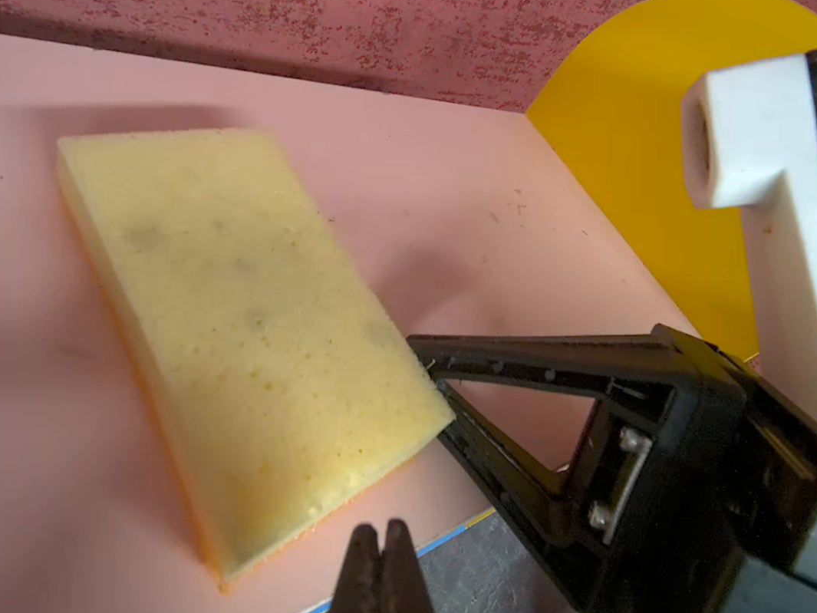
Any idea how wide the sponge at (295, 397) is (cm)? 6.9
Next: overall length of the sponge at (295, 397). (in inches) 4.6
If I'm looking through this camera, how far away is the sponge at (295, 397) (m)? 0.131
